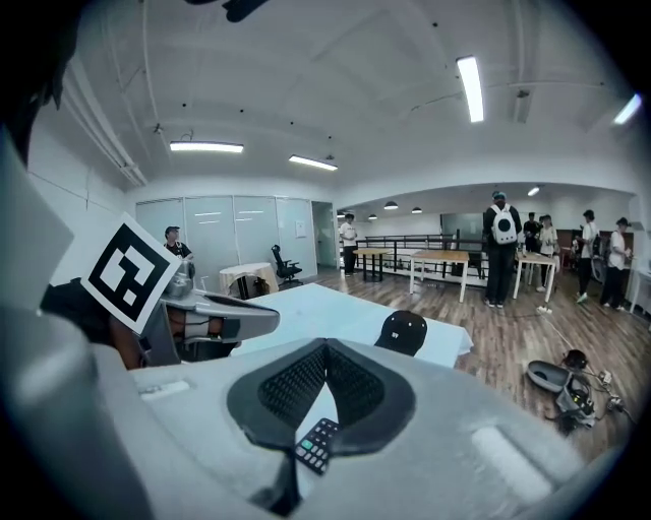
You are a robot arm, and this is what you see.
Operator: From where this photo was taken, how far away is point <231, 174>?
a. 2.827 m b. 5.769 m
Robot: a.
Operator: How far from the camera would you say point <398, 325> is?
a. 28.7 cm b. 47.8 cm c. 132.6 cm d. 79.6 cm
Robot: b.
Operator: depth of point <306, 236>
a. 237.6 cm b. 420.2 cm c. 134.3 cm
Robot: b.
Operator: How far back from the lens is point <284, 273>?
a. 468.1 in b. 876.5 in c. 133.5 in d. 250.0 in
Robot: c.
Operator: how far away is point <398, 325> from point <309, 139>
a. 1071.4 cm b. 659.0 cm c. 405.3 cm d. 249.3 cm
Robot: c.
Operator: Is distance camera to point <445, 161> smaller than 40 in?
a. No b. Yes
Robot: a.
